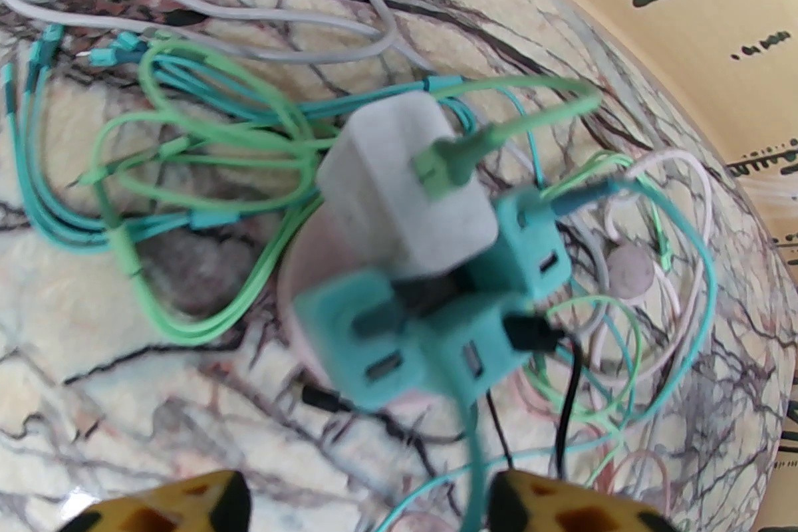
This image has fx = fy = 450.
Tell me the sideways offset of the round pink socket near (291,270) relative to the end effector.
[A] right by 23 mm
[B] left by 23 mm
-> B
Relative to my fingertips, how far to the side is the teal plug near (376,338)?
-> right by 9 mm
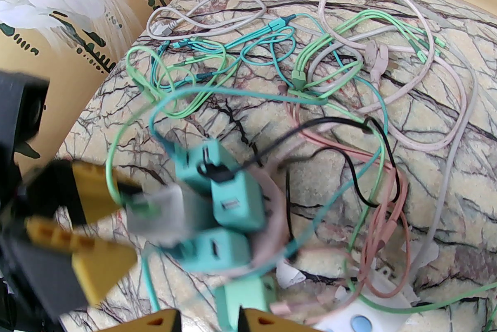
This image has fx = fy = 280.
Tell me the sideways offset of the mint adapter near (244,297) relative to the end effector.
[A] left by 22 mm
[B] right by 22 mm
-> B
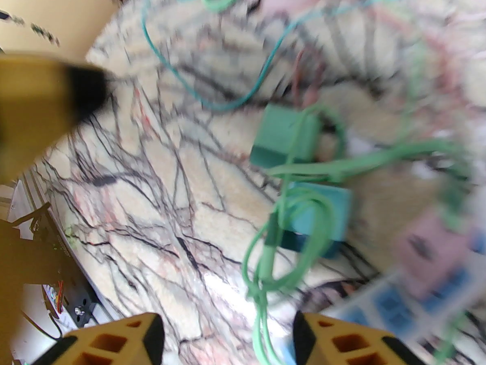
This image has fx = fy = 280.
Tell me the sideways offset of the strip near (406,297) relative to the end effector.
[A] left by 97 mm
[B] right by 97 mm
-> B
